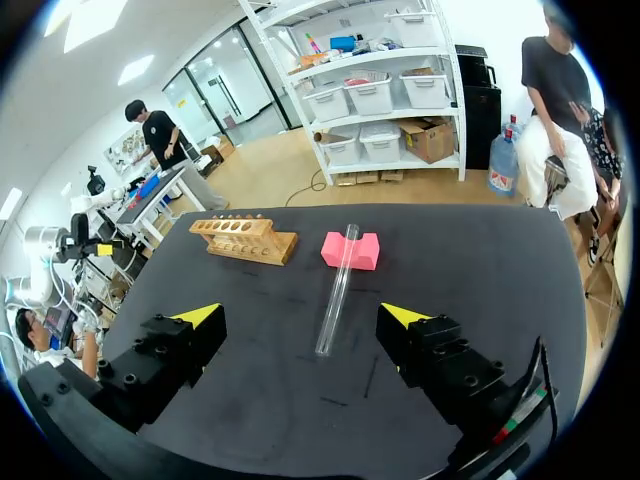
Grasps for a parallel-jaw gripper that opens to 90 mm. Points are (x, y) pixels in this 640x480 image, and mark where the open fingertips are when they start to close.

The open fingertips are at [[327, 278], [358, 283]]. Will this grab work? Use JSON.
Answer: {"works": true}

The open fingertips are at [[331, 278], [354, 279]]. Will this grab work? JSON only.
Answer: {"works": true}

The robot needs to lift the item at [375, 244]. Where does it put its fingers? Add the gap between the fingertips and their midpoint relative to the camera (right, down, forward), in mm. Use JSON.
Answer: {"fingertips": [[323, 261], [378, 268]], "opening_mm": 90, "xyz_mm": [66, 49, 317]}

